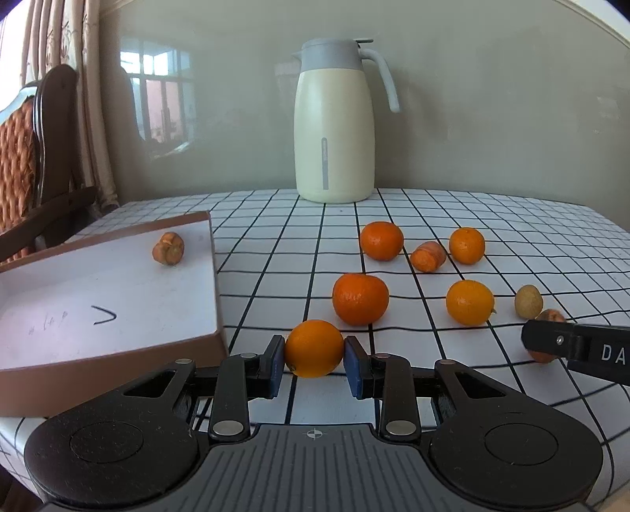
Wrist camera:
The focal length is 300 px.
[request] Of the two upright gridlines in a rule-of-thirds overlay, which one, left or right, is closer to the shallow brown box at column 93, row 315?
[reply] left
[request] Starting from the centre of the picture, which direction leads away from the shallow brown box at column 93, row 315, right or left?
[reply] right
